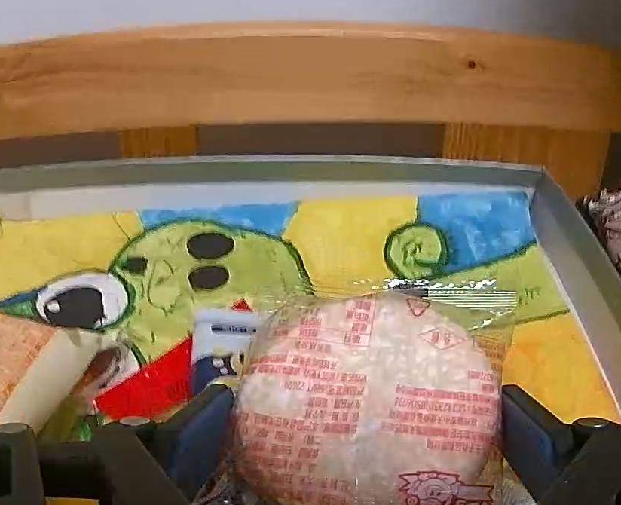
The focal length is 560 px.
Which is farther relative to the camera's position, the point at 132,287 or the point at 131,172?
the point at 131,172

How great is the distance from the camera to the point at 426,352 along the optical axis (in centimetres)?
14.0

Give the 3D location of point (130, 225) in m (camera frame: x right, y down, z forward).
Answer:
(-0.099, -0.015, 0.299)

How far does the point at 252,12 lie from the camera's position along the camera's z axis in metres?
0.336

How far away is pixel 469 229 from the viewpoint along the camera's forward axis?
11.71 inches

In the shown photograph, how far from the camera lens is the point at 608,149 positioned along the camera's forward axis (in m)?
0.326

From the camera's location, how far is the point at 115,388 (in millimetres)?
206

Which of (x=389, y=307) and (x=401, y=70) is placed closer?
(x=389, y=307)

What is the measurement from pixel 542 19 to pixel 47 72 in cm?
32.1

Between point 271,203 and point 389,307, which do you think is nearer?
point 389,307

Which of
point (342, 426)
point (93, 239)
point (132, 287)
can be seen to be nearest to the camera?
point (342, 426)

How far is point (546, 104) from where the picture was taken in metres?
0.309

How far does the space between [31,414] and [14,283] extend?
0.131 m

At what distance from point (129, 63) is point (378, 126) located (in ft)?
0.469

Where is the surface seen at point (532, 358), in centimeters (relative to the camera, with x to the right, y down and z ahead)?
(10.0, 4.8, 23.7)

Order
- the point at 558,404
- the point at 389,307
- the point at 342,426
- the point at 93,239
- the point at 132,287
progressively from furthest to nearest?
1. the point at 93,239
2. the point at 132,287
3. the point at 558,404
4. the point at 389,307
5. the point at 342,426

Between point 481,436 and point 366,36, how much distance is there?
0.226 meters

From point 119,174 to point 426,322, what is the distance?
21.5 cm

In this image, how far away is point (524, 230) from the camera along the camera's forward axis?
0.299 metres

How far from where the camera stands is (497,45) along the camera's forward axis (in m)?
0.291

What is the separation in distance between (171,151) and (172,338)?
115mm

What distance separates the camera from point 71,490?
0.085 m

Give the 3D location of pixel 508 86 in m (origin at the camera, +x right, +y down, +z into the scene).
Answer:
(0.113, -0.097, 0.303)
